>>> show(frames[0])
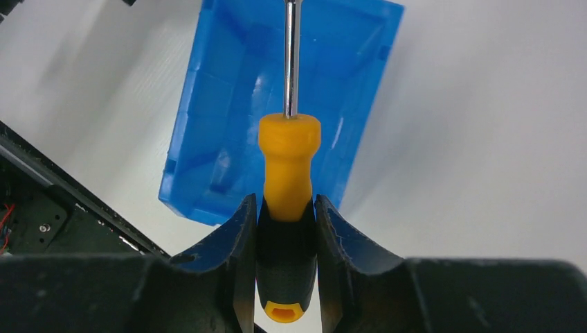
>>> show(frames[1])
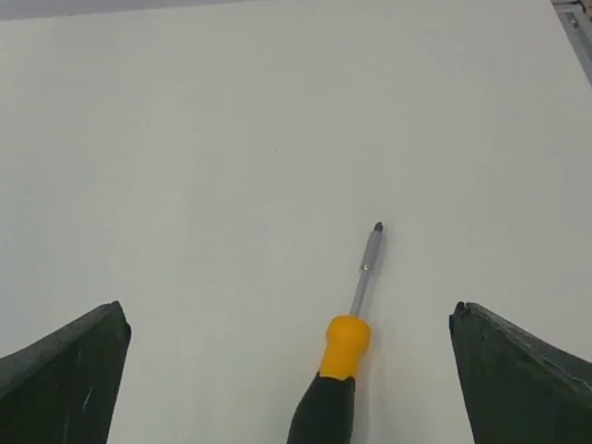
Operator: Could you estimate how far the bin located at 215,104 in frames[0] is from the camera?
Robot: ~30.5 centimeters
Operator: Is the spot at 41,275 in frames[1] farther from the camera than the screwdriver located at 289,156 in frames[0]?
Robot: yes
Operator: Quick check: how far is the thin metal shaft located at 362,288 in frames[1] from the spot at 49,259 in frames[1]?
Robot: ~22.6 centimeters
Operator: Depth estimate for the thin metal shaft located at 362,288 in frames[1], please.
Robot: ~36.8 centimeters
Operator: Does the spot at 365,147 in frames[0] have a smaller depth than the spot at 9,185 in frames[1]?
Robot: yes
